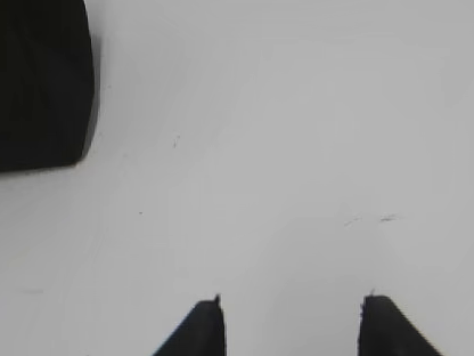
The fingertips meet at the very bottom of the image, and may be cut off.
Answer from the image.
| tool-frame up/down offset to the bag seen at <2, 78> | 0.6 in up. |
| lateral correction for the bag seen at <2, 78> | 6.7 in left. |
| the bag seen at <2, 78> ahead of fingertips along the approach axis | 9.9 in. |
